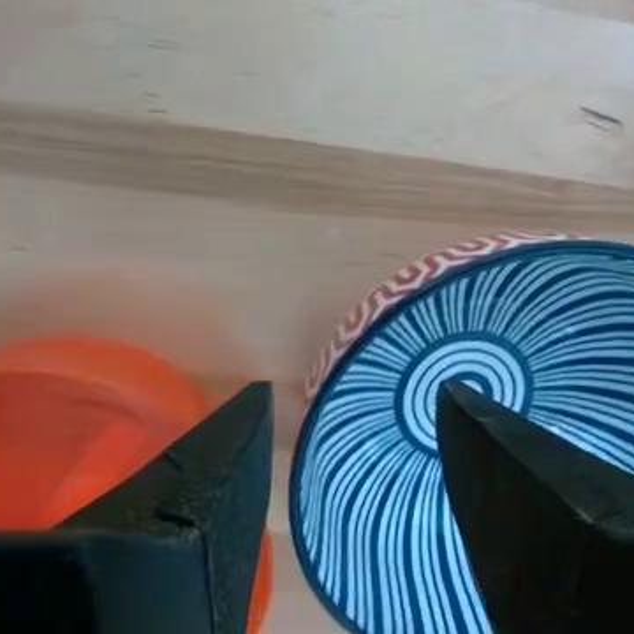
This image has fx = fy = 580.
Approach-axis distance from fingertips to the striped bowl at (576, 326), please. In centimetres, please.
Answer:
Approximately 5.7 cm.
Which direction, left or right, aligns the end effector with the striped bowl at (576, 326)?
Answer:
Right.
